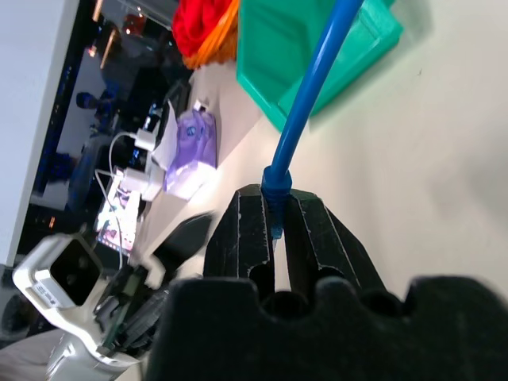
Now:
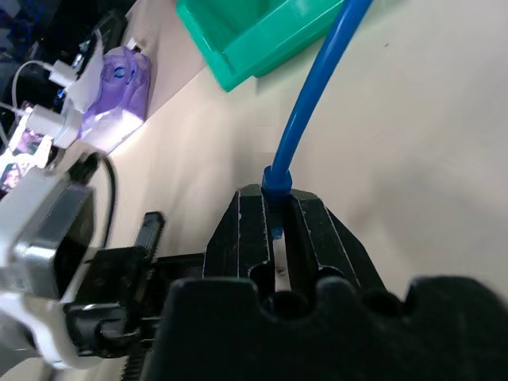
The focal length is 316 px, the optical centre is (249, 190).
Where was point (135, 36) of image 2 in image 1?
[199, 98]
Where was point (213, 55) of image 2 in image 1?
[270, 107]
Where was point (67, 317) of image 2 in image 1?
hidden
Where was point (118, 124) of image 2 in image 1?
[195, 174]
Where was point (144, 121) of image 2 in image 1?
[215, 168]
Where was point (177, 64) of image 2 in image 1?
[238, 116]
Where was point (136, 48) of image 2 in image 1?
[202, 107]
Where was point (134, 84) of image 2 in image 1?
[204, 139]
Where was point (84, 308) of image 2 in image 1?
hidden
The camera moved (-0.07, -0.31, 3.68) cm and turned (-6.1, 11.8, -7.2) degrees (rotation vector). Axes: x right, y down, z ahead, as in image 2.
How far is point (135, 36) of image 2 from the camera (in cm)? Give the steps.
Same point in image 1: (199, 98)
Lens distortion: small
Without the rotation = (199, 98) rotated by (6.1, -11.8, 7.2) degrees = (141, 44)
Shift in y = 44 − 36 = 8 px, too small to triangulate
Depth by eye ≈ 56.0 cm
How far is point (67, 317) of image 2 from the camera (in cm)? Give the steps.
Same point in image 1: hidden, so can't triangulate
Depth by eye ≈ 14.8 cm
